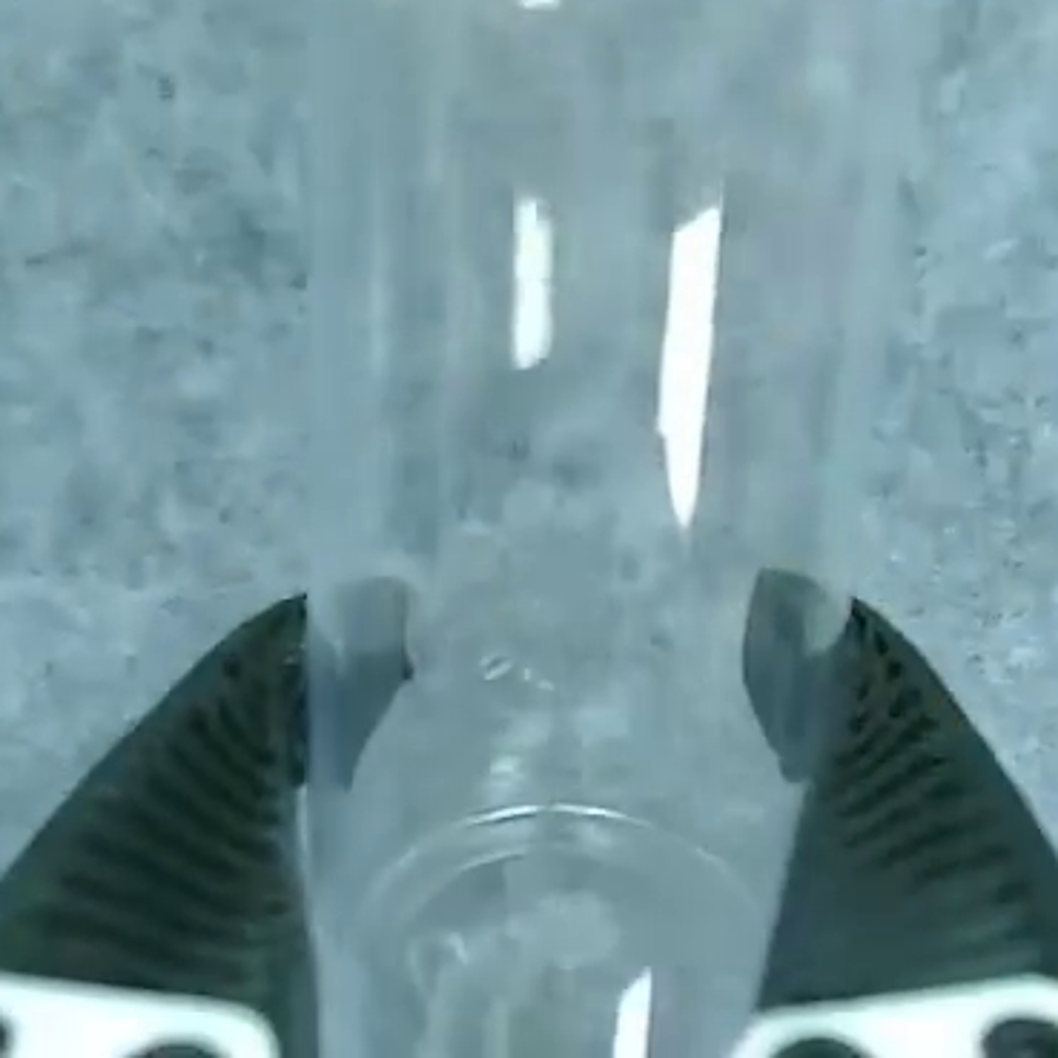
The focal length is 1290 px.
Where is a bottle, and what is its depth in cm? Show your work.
Pixel: (617, 67)
Opposite edges: (311, 369), (875, 369)
Span in the image = 875 - 311 = 564 px
True span ≈ 6.3 cm
Distance = focal length * true span / span in the image = 1290 * 6.3 / 564 = 14.4 cm
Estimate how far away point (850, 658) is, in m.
0.113
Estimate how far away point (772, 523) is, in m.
0.142
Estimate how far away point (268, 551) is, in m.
0.141
